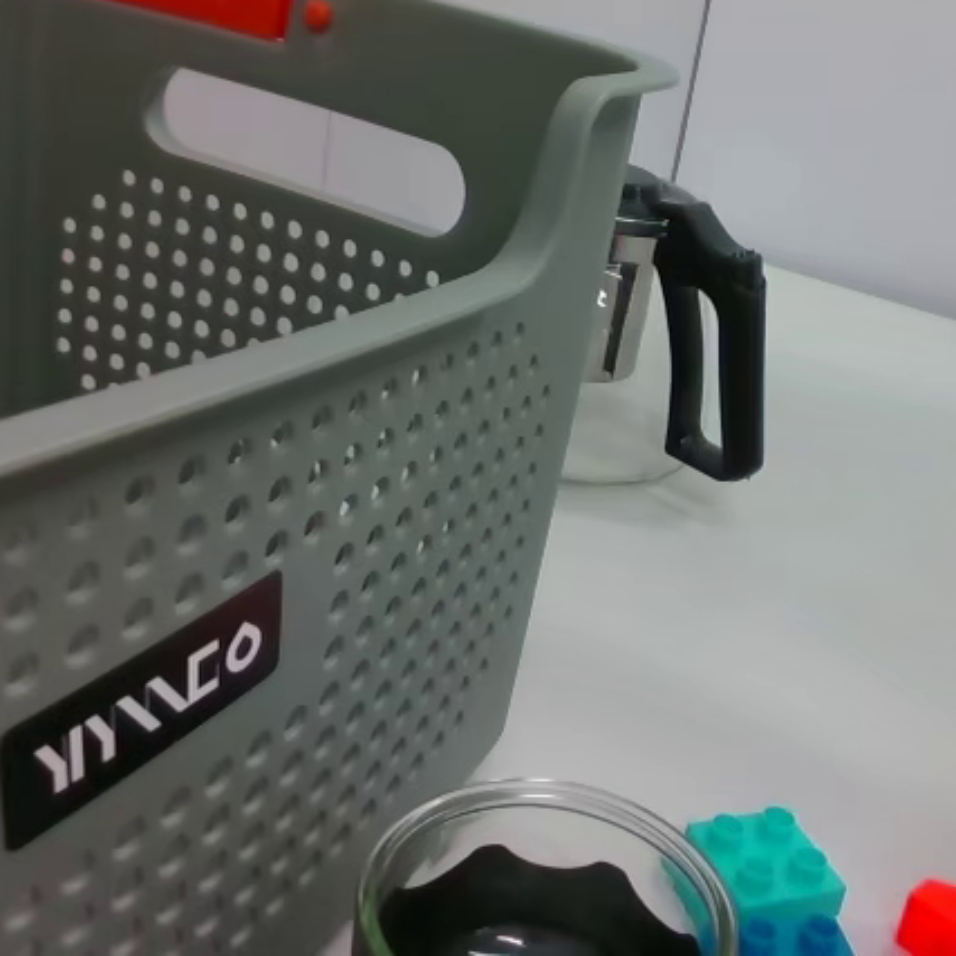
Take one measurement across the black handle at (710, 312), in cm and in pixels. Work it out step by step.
Actual size ≈ 11.1 cm
Edges: (703, 203), (723, 480)
Apparent size = √((723 − 703)² + (480 − 203)²) = 278 px
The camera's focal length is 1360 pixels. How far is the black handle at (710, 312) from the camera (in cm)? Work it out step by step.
Depth = focal length × actual size ÷ apparent size = 1360 × 11.1 ÷ 278 = 54.3 cm
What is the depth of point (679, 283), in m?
0.538
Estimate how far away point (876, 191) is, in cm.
94.0
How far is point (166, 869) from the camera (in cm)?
23.4
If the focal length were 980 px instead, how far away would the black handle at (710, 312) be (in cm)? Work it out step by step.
Depth = focal length × actual size ÷ apparent size = 980 × 11.1 ÷ 278 = 39.1 cm
